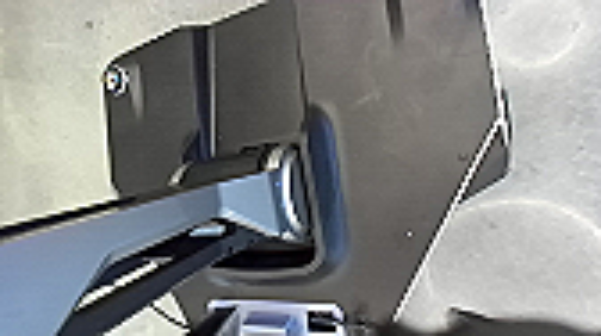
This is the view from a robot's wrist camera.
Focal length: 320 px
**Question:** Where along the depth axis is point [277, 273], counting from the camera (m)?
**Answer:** The camera is 0.422 m from point [277, 273].

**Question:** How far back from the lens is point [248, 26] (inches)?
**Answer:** Estimated at 21.4 in.

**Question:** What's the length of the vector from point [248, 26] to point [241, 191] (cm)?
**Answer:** My estimate is 34.7 cm.

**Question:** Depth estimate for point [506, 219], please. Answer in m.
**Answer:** Around 0.622 m.

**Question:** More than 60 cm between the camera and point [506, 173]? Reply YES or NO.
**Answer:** NO

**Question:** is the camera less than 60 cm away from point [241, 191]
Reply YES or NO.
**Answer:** YES

